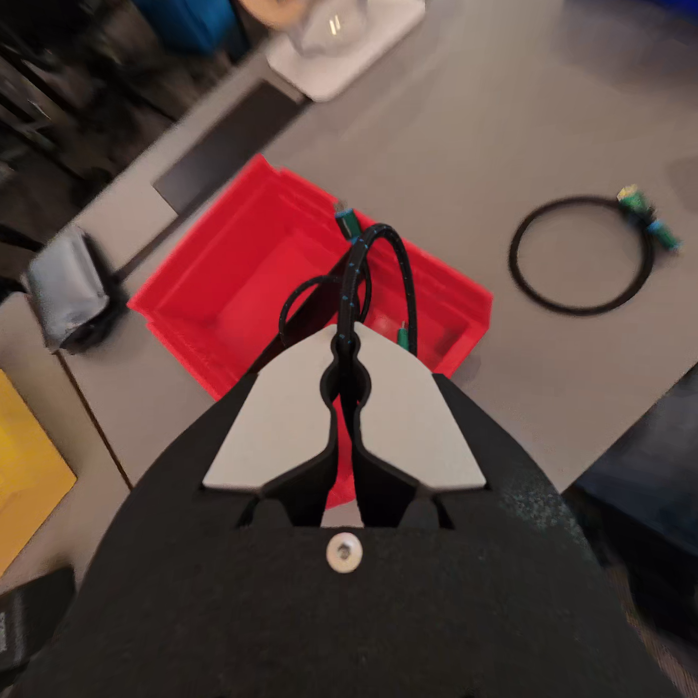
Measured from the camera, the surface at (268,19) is 32.5 cm away.
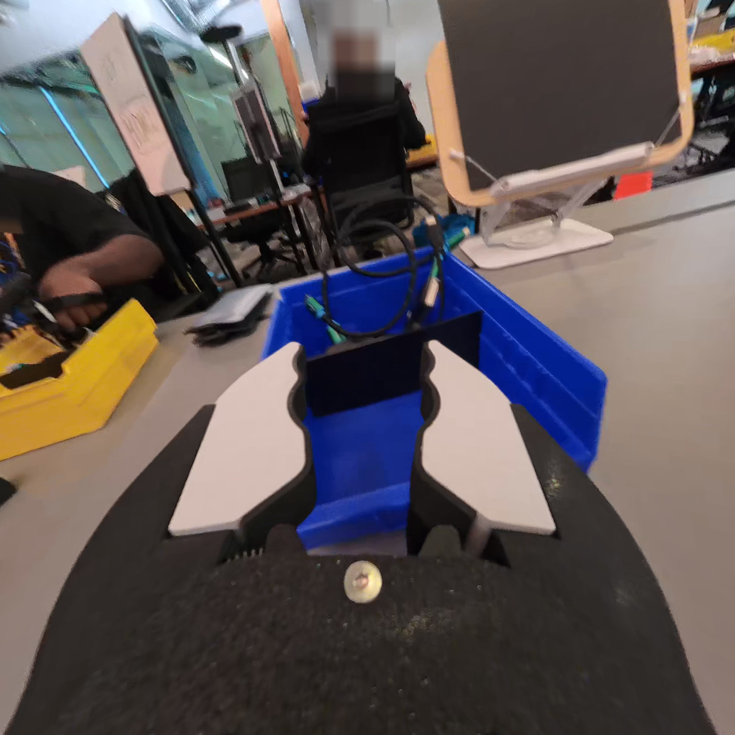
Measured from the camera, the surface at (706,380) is 27.0 cm away.
